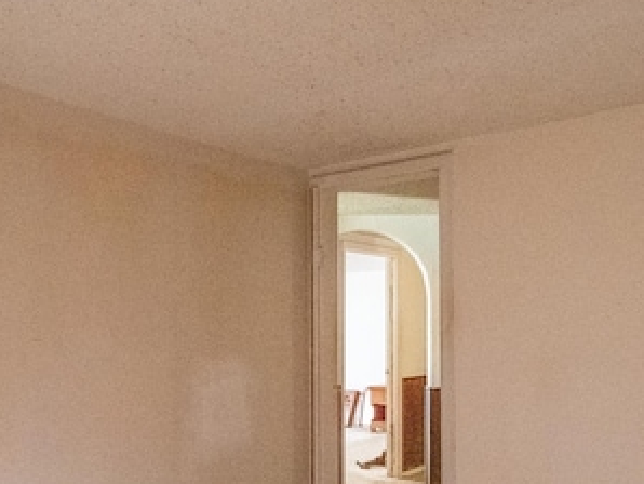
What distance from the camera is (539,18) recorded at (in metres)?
2.03

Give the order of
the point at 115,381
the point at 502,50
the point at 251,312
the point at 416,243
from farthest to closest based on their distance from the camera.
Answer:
the point at 416,243 → the point at 251,312 → the point at 115,381 → the point at 502,50

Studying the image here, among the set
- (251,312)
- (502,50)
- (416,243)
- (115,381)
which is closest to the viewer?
(502,50)

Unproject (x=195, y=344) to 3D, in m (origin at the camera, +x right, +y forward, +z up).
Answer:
(-0.58, 3.04, -0.48)

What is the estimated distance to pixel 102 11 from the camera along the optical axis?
1985 mm

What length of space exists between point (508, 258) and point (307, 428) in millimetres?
1436

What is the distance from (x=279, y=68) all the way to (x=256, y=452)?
1.88 m

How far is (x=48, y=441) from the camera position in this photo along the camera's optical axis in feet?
7.95

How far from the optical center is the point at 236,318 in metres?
3.26

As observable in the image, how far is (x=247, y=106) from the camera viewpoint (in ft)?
9.01

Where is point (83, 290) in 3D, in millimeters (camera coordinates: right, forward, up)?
(-924, 2621, -200)

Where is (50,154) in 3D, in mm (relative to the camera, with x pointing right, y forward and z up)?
(-1006, 2598, 307)

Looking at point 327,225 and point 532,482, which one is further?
point 327,225

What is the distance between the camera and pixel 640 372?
2.59m

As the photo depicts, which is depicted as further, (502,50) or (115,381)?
(115,381)

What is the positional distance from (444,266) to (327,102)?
0.97 m

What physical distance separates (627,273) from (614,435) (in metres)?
0.65

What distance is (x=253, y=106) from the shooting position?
2747 millimetres

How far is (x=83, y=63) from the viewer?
2327 mm

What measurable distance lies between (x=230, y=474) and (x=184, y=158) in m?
1.49

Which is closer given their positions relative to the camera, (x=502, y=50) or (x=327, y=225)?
(x=502, y=50)

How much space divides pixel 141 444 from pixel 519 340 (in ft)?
5.54

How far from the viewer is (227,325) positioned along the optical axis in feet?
10.5
